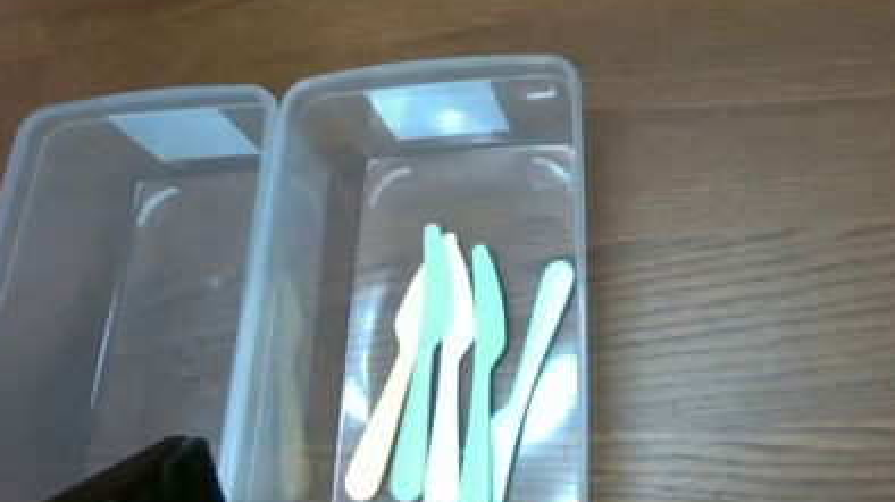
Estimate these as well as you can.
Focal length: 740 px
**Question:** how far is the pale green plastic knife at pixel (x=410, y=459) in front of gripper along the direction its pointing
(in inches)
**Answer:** About 10.8 in, forward only.

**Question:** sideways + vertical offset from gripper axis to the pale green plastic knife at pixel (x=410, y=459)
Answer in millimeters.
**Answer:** In the gripper's own frame, pointing the fingers straight at the pale green plastic knife at pixel (x=410, y=459) calls for a shift of 93 mm to the left and 266 mm down.

